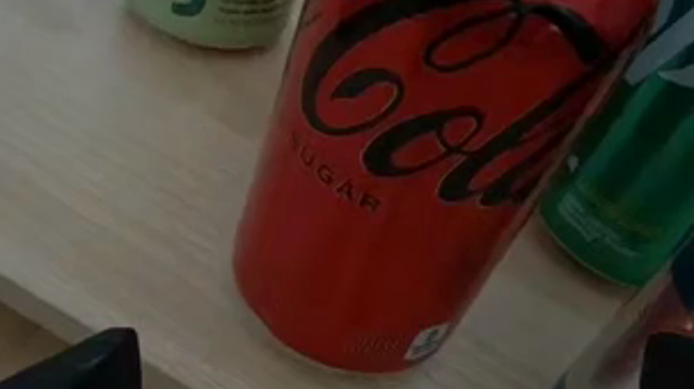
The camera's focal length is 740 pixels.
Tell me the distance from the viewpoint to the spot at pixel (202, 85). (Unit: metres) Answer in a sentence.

The estimated depth of the spot at pixel (202, 85) from the camera is 0.273 m.

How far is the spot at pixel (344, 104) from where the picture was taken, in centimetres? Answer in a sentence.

The spot at pixel (344, 104) lies at roughly 14.3 cm from the camera.

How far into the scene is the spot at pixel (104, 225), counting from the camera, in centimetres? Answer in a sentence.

The spot at pixel (104, 225) has a depth from the camera of 20.9 cm.

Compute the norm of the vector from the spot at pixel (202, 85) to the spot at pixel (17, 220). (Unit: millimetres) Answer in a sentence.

Measured point to point, the spot at pixel (202, 85) and the spot at pixel (17, 220) are 94 mm apart.

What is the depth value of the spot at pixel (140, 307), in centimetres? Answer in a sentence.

The camera is separated from the spot at pixel (140, 307) by 19.2 cm.

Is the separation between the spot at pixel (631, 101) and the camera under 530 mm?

Yes

